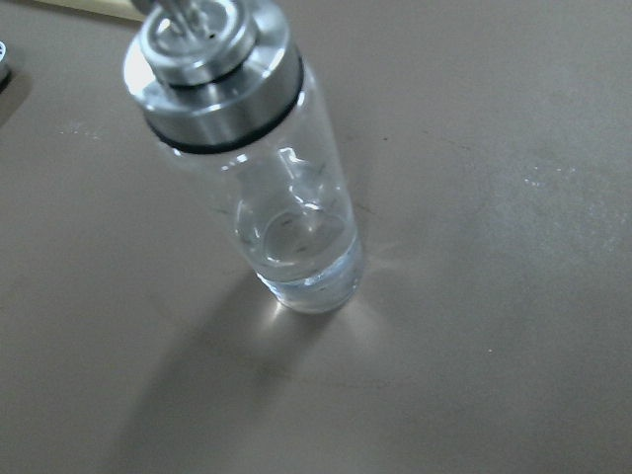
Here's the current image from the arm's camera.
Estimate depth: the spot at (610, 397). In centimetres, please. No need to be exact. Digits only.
22

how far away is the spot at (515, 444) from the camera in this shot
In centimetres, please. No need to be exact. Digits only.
22

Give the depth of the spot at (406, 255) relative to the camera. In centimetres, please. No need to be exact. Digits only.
27

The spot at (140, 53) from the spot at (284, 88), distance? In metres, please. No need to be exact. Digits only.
0.04

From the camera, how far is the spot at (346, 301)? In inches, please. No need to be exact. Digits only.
10

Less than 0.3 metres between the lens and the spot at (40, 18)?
nope

